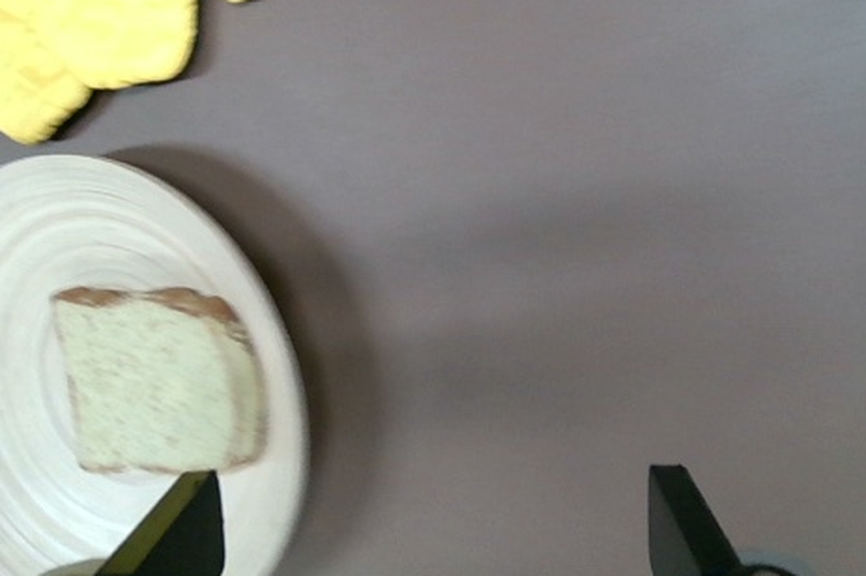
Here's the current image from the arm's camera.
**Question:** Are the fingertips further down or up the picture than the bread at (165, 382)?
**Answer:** down

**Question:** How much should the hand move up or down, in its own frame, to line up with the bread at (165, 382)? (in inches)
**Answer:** 2.5 in down

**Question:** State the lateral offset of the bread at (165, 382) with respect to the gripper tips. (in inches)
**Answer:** 6.7 in left

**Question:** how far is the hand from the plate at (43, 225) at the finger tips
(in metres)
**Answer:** 0.379 m

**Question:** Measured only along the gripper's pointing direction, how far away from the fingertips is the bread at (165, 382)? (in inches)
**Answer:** 9.7 in

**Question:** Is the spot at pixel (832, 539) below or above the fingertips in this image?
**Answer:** below

